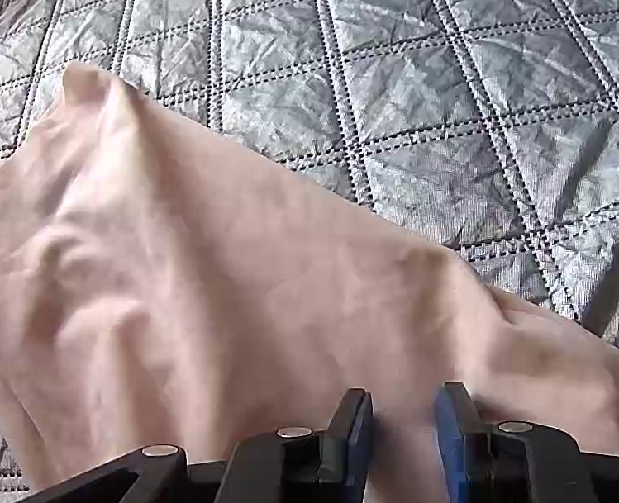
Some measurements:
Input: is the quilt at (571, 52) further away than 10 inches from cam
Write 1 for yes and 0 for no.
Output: 0
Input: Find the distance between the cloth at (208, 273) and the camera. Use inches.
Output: It's 5.9 inches away.
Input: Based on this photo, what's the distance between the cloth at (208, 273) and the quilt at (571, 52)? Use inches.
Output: Estimated: 5.9 inches.
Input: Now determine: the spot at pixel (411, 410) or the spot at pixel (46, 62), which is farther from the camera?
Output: The spot at pixel (46, 62), by depth.
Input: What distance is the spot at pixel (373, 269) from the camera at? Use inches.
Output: Somewhere near 5.9 inches.
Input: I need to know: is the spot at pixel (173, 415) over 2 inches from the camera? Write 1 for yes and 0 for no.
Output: 1
